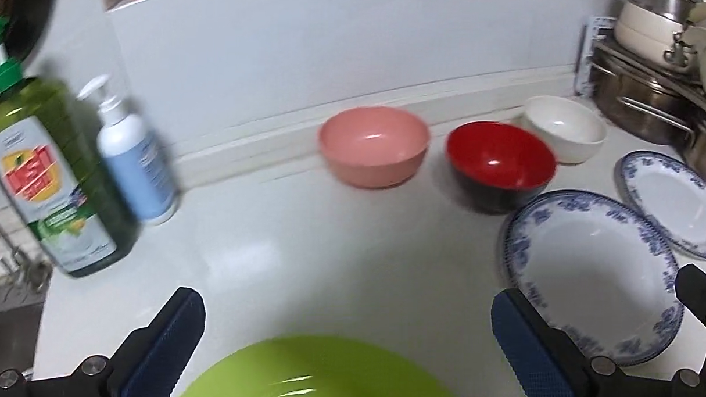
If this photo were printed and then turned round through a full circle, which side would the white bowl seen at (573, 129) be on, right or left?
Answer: right
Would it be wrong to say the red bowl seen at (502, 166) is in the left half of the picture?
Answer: yes
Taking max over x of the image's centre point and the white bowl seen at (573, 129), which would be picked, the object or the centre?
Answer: the object
